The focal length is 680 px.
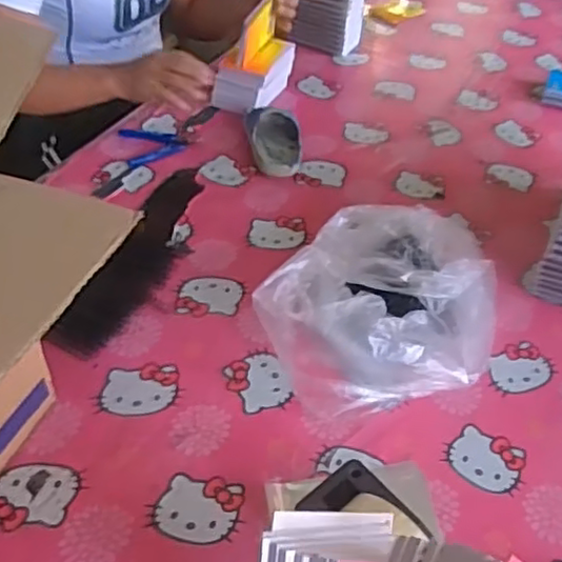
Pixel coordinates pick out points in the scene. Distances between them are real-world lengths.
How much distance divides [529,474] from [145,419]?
422mm

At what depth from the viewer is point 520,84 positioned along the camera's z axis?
1.39 metres

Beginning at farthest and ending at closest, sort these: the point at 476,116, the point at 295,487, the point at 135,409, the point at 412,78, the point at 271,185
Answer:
the point at 412,78 > the point at 476,116 > the point at 271,185 > the point at 135,409 > the point at 295,487

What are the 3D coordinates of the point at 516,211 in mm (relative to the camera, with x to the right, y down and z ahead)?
(370, -110, 1051)

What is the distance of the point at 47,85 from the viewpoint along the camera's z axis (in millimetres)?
1093

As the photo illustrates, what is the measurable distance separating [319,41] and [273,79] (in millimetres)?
293

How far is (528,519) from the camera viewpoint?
2.160 ft

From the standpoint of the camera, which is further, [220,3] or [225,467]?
[220,3]

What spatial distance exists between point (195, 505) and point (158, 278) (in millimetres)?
339

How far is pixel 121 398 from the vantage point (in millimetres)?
776

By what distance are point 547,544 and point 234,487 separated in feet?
1.06

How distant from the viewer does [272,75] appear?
4.025 ft

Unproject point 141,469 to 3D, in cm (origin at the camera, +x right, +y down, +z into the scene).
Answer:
(-14.1, 19.4, 70.2)

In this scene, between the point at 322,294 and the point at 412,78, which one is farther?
the point at 412,78

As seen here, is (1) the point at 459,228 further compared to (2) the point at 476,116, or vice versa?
(2) the point at 476,116

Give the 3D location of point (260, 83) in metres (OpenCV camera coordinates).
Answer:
(-0.031, -0.339, 1.234)

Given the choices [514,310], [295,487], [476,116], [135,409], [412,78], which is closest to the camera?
[295,487]

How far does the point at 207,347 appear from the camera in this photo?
2.731 feet

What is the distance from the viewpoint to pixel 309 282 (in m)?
0.84

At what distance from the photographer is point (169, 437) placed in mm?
730

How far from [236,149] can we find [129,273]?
0.33 metres

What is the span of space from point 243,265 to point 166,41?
732 mm

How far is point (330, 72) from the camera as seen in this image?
1.43 m
